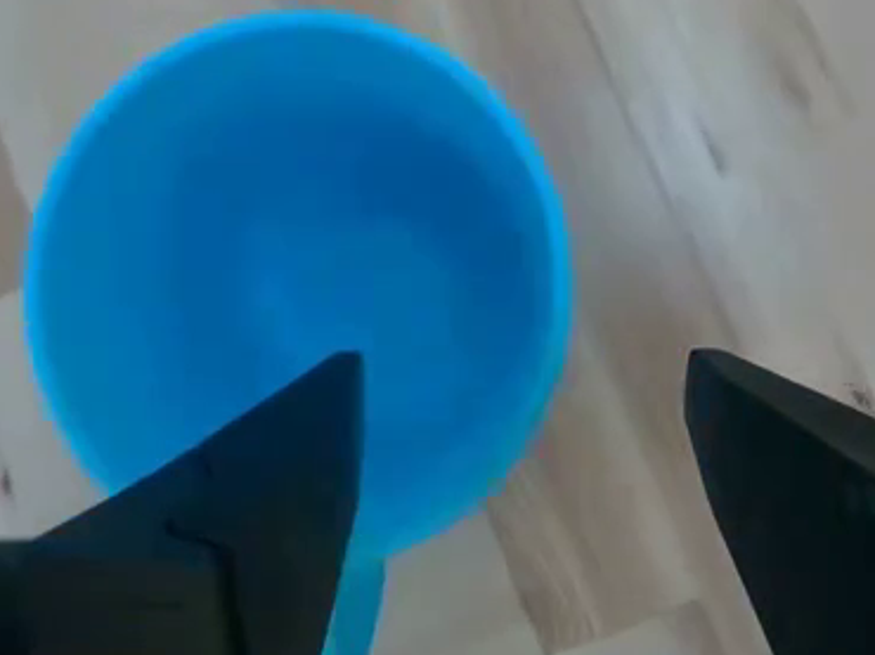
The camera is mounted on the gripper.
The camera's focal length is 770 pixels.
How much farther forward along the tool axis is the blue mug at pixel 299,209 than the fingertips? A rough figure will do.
about 9 cm
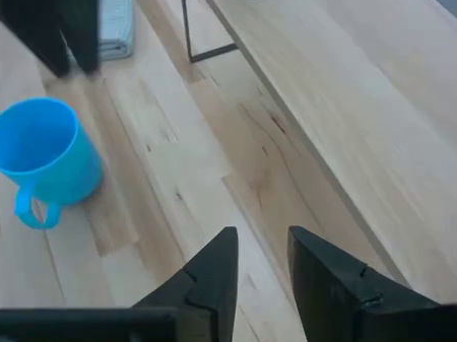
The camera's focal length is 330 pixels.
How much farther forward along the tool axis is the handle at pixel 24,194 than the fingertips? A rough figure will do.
about 17 cm
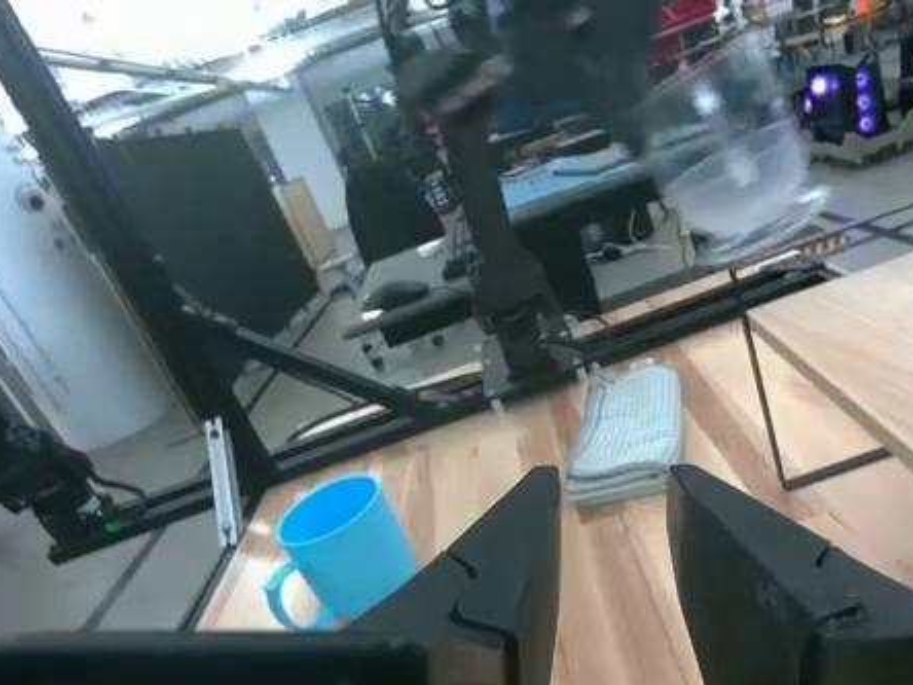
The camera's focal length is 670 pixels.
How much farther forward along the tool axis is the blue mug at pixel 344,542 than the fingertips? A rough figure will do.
about 32 cm
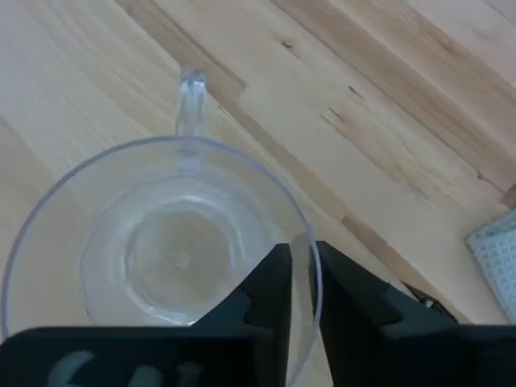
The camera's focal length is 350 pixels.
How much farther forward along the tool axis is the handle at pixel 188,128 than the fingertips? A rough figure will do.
about 8 cm
